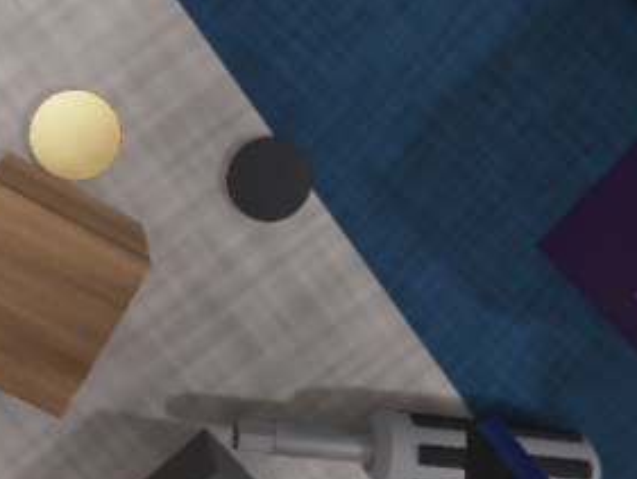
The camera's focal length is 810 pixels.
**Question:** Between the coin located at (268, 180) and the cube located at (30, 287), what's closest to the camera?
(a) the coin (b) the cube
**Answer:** b

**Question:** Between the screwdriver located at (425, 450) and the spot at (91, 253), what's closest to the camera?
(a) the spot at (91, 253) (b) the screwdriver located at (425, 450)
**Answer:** a

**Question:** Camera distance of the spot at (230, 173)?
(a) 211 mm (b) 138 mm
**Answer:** a

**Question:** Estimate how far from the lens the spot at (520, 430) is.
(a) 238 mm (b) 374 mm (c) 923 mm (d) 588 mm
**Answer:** a

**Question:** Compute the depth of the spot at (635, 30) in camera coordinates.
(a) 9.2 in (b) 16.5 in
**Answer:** a

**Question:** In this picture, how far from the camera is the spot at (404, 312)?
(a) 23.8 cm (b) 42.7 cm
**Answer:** a

